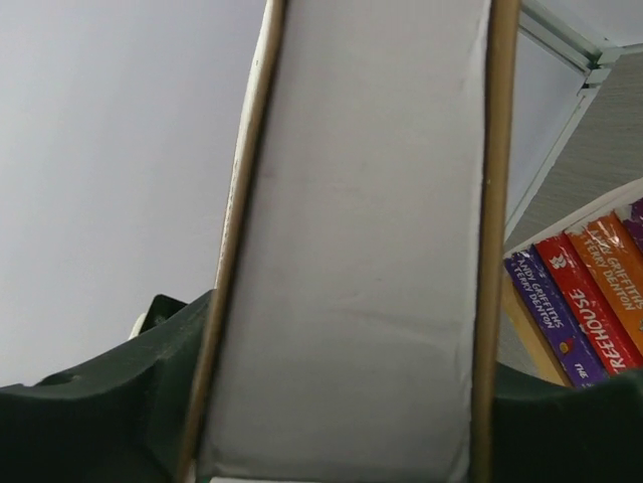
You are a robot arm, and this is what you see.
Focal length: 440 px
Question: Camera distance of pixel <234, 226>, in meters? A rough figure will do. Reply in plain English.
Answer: Relative to the camera, pixel <234, 226> sits at a depth of 0.08m.

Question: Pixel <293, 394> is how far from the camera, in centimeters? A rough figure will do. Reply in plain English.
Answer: Measured from the camera, pixel <293, 394> is 8cm away.

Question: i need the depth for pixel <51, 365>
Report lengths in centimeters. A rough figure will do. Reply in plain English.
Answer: The range from the camera to pixel <51, 365> is 65cm.

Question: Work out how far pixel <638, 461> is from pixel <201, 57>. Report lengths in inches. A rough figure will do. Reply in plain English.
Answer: Measured point to point, pixel <638, 461> and pixel <201, 57> are 24in apart.

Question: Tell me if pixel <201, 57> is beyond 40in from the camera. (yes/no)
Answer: No

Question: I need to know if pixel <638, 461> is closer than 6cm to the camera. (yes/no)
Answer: Yes

